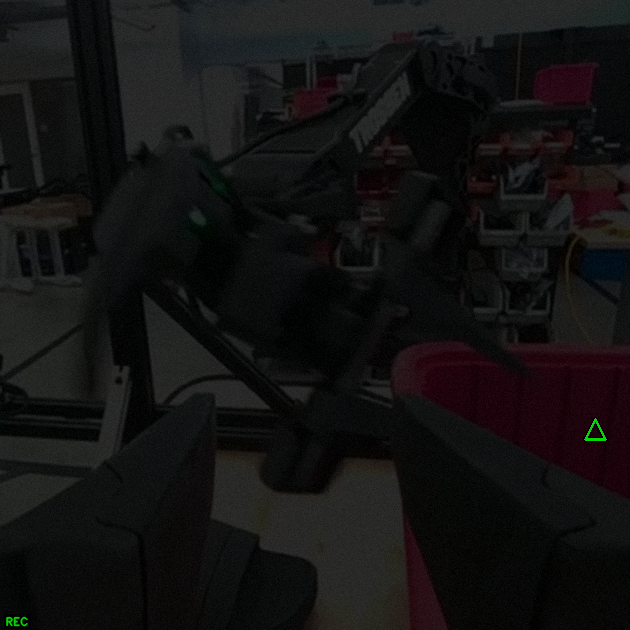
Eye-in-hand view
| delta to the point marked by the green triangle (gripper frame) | right 24.6 centimetres, then down 16.8 centimetres, then forward 26.4 centimetres |
